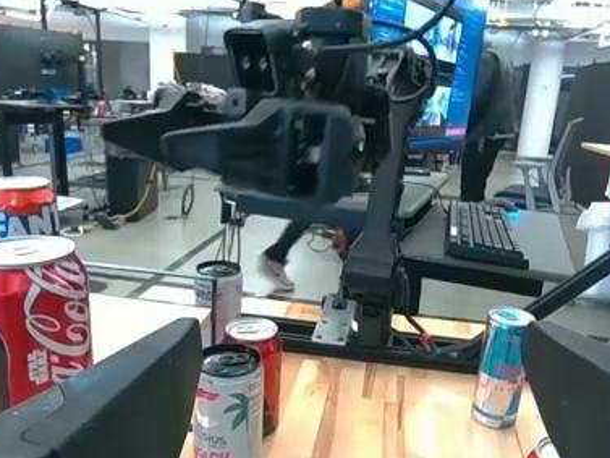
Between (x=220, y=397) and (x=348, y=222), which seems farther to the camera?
(x=348, y=222)

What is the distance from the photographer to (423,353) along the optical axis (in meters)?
0.730

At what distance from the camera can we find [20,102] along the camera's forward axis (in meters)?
3.935

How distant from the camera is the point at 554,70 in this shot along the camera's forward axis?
4.822 meters

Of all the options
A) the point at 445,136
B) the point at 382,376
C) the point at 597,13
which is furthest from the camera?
the point at 597,13

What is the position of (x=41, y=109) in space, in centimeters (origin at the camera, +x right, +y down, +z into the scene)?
(-197.3, -89.3, 398.6)

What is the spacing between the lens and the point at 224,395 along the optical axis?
0.394 metres

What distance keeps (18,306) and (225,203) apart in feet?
3.289

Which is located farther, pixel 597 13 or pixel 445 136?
pixel 597 13

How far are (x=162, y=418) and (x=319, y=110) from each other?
25.2 centimetres

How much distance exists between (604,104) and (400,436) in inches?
184.16

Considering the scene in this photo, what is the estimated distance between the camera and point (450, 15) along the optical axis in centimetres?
130.3

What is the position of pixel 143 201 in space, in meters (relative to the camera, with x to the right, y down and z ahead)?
(-1.381, -0.231, 4.521)

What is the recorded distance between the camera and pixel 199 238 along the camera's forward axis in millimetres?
4037

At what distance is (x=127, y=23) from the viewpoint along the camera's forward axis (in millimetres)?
5252

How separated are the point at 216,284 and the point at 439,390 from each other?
0.324m

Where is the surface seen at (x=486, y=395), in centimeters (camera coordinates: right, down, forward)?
(21.1, 19.4, 59.6)

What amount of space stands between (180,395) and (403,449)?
1.712ft

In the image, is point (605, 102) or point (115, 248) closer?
point (115, 248)

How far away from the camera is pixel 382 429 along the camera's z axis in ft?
1.915

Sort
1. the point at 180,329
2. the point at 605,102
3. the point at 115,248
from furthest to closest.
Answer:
the point at 605,102, the point at 115,248, the point at 180,329

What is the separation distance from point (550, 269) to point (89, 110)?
410.5 centimetres

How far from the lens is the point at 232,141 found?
1.024 ft
